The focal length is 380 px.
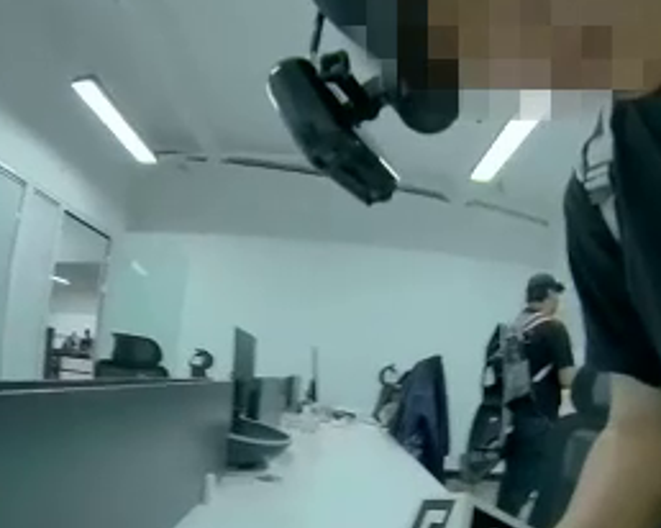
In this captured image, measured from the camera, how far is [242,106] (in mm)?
3776

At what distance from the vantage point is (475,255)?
4.564m

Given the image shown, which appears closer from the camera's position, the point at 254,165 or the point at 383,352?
the point at 383,352

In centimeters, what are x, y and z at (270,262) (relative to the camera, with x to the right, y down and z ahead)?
(-66.9, -2.6, 434.2)

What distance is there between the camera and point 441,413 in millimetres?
1654

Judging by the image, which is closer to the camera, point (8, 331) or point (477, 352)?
point (8, 331)

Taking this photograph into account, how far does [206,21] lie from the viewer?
2.788 m

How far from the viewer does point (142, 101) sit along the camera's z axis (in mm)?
3657

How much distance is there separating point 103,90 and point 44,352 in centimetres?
224.5

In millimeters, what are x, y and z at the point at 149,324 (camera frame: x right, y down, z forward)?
(-2013, 608, 4007)

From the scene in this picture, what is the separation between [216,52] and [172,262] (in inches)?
88.90

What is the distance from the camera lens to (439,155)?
13.401 ft

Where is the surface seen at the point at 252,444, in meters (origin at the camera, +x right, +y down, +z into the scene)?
(-0.193, 0.442, 0.866)

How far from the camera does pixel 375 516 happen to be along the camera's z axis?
2.322 feet

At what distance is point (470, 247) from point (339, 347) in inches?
77.73

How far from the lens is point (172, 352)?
3.938 meters

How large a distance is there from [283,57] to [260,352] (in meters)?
2.818

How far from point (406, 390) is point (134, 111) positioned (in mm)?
3843

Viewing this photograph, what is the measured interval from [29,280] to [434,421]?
10.687ft

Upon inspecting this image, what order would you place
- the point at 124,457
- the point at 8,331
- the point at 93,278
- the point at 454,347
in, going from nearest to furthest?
the point at 124,457, the point at 8,331, the point at 93,278, the point at 454,347

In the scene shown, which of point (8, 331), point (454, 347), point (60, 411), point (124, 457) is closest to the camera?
point (60, 411)

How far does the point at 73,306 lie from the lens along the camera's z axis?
3.344 m

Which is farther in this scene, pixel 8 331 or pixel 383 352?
pixel 383 352
